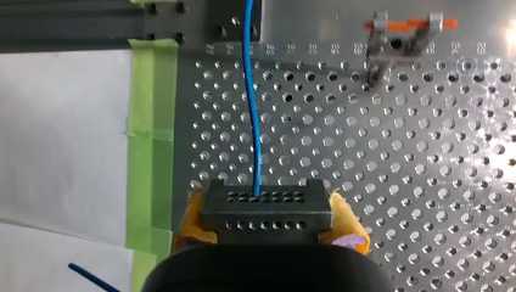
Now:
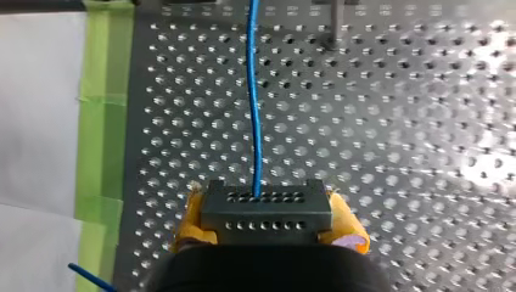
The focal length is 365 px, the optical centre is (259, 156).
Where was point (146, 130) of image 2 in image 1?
[193, 164]
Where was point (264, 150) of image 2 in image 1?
hidden
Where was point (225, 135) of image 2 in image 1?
[271, 170]
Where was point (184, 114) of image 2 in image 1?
[230, 150]
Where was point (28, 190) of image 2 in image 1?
[80, 220]
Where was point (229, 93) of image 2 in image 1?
[273, 128]
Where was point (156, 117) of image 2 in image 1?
[203, 152]
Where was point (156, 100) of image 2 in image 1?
[202, 135]
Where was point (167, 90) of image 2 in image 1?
[212, 126]
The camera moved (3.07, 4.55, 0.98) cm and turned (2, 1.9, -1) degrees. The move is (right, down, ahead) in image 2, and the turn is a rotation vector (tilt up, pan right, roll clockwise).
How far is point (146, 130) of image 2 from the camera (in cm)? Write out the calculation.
Match in image 1: (193, 164)
Lens distortion: small
With the camera's turn undone = (193, 164) rotated by (-2, -1.9, 1) degrees = (180, 176)
Shift in y = 176 - 130 = 46 px
Pixels from centre = 176 - 156 = 20 px
Depth = (focal length * move down - pixels from centre * move ahead) / shift = (365 * 4.55 - 20 * 0.98) / 46 = (1660.75 - 19.6) / 46 = 1641.15 / 46 = 35.7 cm
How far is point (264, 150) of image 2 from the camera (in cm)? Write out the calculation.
Match in image 1: hidden, so can't triangulate
Depth by eye: about 33.6 cm
